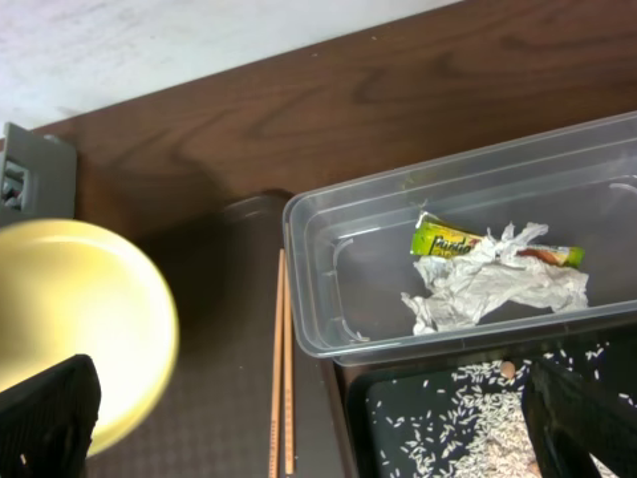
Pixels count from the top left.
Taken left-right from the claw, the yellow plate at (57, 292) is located 206 mm left.
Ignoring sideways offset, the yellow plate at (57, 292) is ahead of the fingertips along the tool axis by 229 mm.
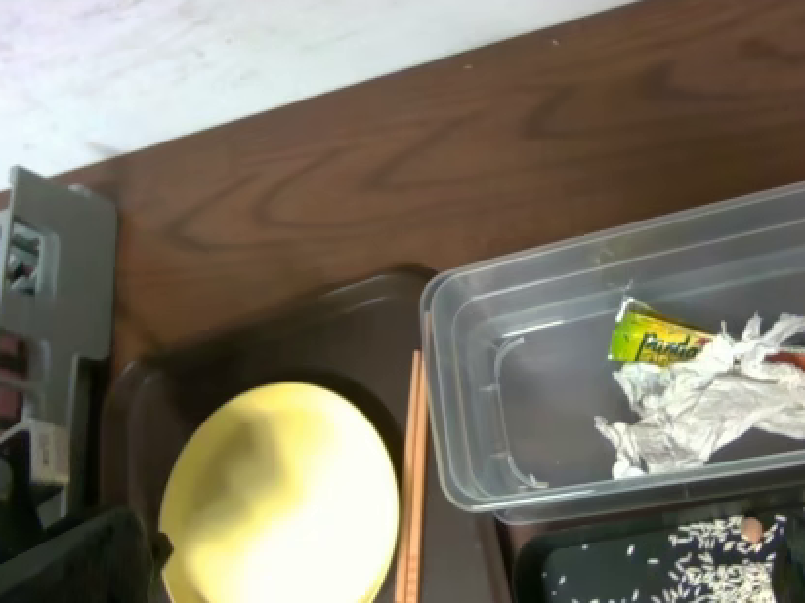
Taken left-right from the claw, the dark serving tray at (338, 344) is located 89 mm left.
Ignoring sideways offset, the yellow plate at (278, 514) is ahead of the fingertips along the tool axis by 282 mm.
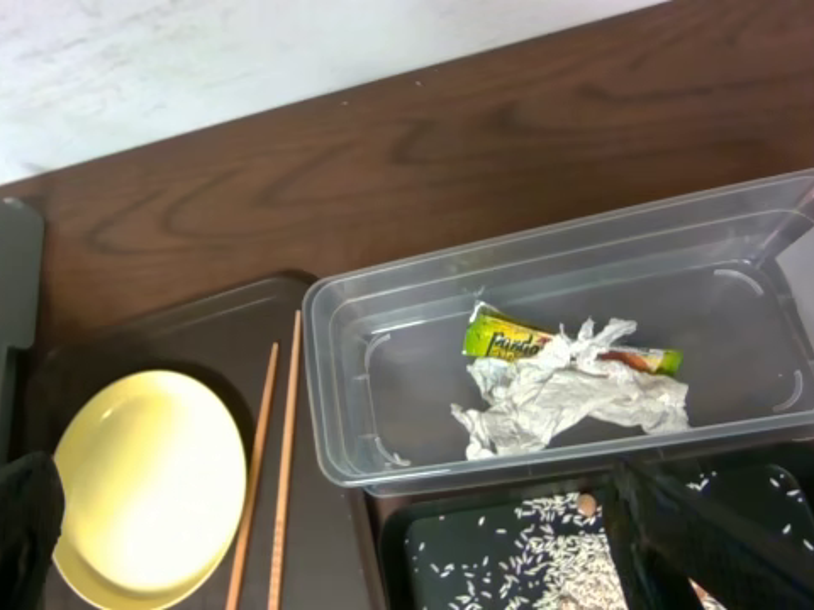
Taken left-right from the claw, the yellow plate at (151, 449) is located 150 mm left.
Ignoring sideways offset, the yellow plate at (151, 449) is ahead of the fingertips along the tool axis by 299 mm.
